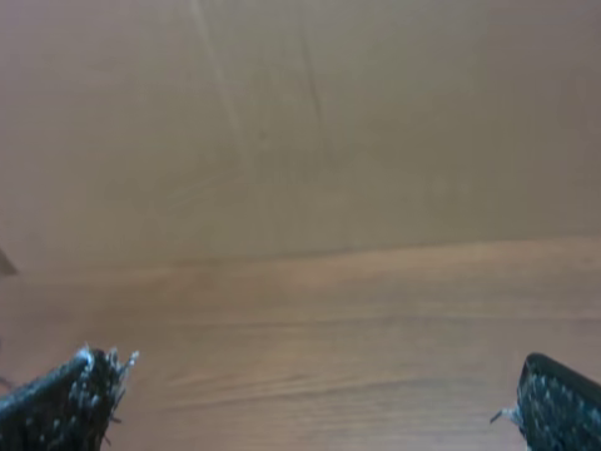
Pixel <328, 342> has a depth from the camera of 0.567 m.
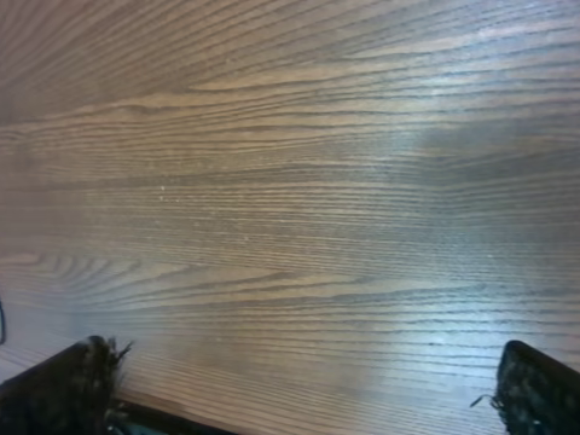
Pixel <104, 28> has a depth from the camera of 0.353 m.
